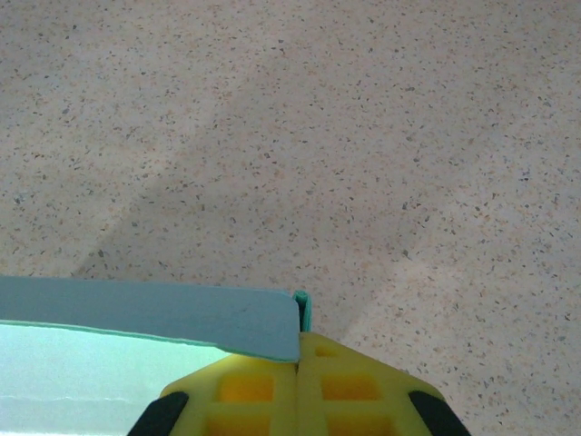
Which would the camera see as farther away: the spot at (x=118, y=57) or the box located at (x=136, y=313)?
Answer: spot at (x=118, y=57)
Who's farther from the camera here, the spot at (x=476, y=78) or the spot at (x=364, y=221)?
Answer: spot at (x=476, y=78)
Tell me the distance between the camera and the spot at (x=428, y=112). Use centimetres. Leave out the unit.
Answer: 25.9
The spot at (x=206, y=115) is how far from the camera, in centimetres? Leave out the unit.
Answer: 25.7
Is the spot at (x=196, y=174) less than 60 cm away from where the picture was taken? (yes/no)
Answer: Yes
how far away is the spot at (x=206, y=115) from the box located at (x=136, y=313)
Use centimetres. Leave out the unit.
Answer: 19.3
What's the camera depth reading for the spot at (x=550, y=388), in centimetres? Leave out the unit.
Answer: 19.4
